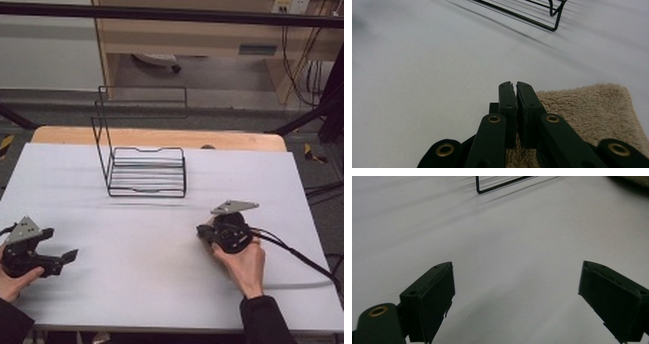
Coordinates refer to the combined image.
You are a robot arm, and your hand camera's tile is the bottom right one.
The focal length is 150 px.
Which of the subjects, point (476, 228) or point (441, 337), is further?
point (476, 228)

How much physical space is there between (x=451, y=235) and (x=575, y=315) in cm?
15.5

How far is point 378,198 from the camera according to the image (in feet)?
0.691

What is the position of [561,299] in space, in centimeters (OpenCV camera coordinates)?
(5.7, 3.7, 14.3)

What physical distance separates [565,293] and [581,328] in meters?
0.033

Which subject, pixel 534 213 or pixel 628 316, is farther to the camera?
pixel 534 213

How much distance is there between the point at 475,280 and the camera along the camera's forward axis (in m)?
0.148

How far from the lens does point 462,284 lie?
145 mm

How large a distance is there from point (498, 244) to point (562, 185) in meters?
0.191

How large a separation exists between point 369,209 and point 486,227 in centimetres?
15.4

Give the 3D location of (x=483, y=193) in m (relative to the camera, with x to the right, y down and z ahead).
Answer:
(-0.026, -0.106, 0.239)

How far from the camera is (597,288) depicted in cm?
7.7

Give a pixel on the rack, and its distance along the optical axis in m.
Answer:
[499, 184], 0.254 m

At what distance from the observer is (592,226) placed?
0.211 meters

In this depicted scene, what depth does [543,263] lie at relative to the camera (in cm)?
16.7

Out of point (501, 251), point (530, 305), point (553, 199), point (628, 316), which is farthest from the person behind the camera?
point (553, 199)

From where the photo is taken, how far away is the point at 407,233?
0.579 feet

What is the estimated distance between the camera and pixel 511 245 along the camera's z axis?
17.9 centimetres
